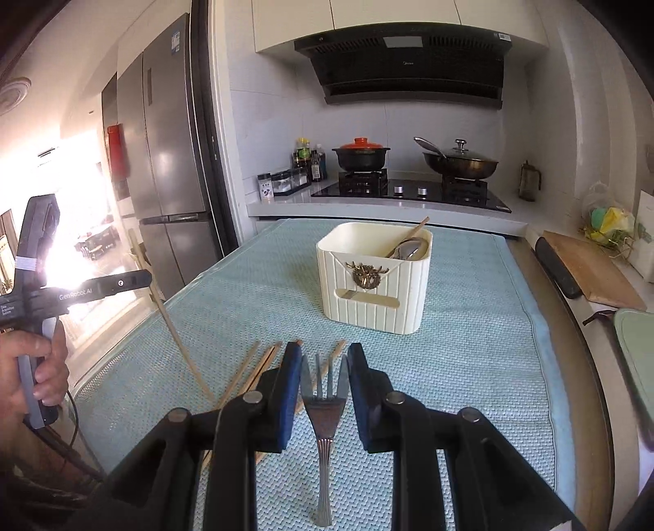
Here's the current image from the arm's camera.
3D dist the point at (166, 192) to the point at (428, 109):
54.7 inches
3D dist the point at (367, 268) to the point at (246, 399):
10.7 inches
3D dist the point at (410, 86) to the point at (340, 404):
50.7 inches
